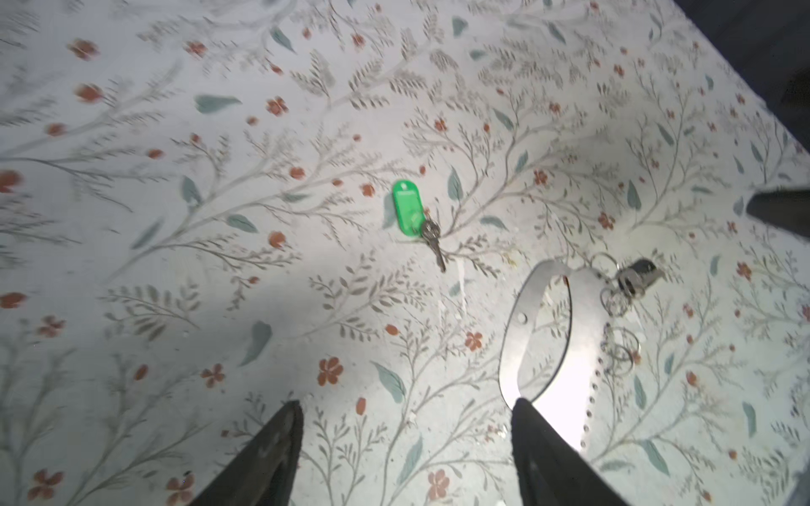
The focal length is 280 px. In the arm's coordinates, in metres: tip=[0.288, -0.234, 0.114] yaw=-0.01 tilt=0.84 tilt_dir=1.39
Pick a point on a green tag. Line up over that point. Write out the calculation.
Green tag: pixel (408, 209)
Going straight down, the gripper lands at: (373, 392)
Gap right in the image ≈ 0.024 m
Gap up in the image ≈ 0.127 m
Image right, in the arm's axes = (cos(yaw), sin(yaw)) = (cos(-0.01), sin(-0.01)) = (1.000, -0.010)
Image up, in the arm's axes = (-sin(yaw), cos(yaw)) = (0.010, 1.000)
Move = gap right × image right + gap up × image up = 0.024 × (1.000, -0.010) + 0.127 × (0.010, 1.000) = (0.025, 0.127) m
New position = tip + move = (0.288, -0.234) + (0.025, 0.127) = (0.313, -0.107) m
Length of the move = √(0.025² + 0.127²) = 0.129 m
Lined up to begin with (within 0.02 m)? 0.129 ≥ 0.02, so no
